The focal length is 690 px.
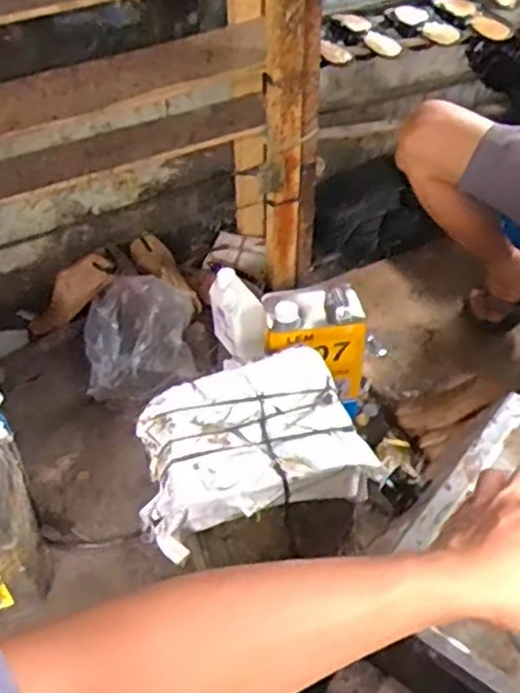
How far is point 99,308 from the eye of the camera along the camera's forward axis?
146.0cm

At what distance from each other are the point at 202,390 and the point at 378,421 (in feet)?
1.343

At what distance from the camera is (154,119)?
141.7cm

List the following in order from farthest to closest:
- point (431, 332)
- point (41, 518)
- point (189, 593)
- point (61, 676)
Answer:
1. point (431, 332)
2. point (41, 518)
3. point (189, 593)
4. point (61, 676)

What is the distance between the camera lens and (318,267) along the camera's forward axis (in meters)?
1.628

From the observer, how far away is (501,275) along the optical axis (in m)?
1.333

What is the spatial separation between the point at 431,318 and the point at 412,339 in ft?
0.286

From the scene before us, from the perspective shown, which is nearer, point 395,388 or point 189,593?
point 189,593

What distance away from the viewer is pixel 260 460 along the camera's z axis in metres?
0.917

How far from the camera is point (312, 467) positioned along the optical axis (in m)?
0.902

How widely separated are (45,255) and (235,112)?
0.506m

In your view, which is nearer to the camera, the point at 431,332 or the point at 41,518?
the point at 41,518

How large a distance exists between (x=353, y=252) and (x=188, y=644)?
4.511 feet

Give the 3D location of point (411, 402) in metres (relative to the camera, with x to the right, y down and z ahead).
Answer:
(0.281, 0.104, 1.298)

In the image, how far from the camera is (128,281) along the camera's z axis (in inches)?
57.36

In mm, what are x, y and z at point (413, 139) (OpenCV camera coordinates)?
(247, -334, 1106)

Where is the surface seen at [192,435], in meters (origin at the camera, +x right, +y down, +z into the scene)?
(-0.095, 0.125, 0.972)

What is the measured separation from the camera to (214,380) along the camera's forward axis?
1.047 metres

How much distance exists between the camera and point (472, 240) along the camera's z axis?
1240mm

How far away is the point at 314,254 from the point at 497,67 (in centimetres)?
60.5

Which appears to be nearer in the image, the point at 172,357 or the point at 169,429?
the point at 169,429

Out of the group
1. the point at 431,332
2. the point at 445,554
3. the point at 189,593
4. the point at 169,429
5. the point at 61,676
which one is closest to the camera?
the point at 61,676

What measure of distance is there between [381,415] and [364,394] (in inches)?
2.51
